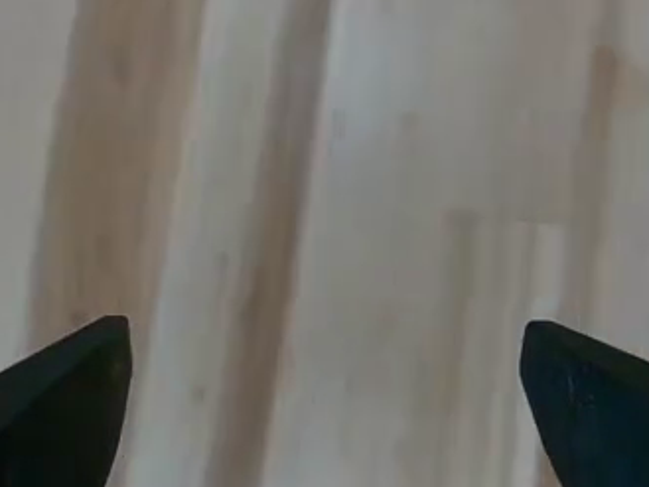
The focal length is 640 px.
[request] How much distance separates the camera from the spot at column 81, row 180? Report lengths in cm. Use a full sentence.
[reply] Relative to the camera, the spot at column 81, row 180 sits at a depth of 20.9cm.
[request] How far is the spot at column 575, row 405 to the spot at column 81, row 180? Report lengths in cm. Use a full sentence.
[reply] distance from the spot at column 575, row 405 to the spot at column 81, row 180 is roughly 17.1cm
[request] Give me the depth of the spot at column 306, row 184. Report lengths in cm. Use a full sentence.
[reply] The estimated depth of the spot at column 306, row 184 from the camera is 21.5cm.
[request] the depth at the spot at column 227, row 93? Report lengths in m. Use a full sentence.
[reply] Seen from the camera, the spot at column 227, row 93 lies at a depth of 0.215m.
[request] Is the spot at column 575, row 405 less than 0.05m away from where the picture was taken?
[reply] no
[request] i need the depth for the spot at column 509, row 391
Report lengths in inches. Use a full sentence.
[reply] The spot at column 509, row 391 lies at roughly 8.5in from the camera.
